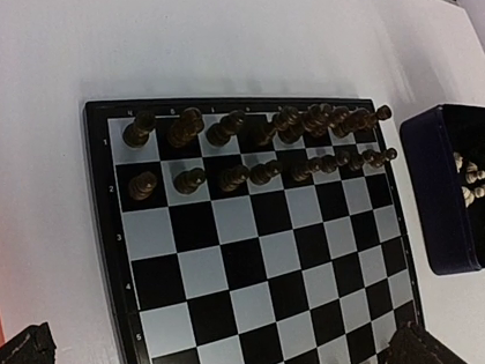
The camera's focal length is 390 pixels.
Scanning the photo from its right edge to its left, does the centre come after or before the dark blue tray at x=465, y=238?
After
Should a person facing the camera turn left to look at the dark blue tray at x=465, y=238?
Yes
